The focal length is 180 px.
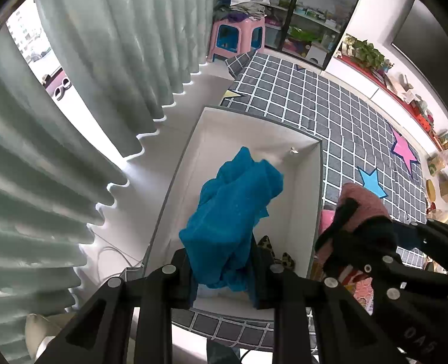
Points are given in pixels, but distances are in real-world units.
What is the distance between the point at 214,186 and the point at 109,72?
2.364ft

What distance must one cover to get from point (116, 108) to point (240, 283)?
0.80 m

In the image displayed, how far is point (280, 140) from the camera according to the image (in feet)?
0.99

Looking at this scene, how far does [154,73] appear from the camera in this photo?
747mm

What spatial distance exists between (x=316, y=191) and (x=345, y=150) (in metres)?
0.23

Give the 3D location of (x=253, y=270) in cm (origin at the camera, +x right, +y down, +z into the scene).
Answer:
(1.4, 4.2, 7.8)

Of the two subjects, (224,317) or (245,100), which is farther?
(245,100)

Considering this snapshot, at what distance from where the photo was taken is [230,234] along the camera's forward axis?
0.241ft

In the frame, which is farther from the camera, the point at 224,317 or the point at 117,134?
the point at 117,134

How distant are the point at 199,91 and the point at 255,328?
1246 millimetres

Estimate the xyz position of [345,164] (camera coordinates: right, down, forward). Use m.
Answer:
(0.287, -0.043, 0.363)

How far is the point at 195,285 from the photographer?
0.249ft

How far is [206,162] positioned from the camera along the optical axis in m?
0.33

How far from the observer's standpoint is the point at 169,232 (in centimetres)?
25.4

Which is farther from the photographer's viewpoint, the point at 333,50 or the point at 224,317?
the point at 333,50

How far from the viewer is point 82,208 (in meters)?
0.63

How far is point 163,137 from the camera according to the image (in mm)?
971
